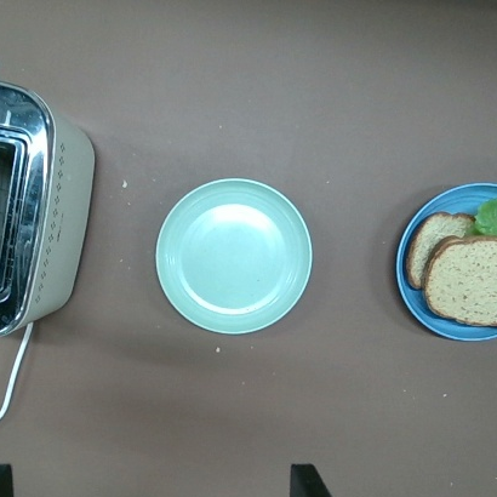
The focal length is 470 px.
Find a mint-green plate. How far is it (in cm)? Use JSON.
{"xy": [234, 241], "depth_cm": 61.9}
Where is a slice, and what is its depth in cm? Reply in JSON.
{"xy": [496, 281], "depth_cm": 55.8}
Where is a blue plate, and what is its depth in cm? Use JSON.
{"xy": [463, 199], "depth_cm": 59.3}
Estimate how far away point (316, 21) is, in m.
0.587
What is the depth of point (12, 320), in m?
0.470
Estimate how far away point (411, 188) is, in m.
0.606
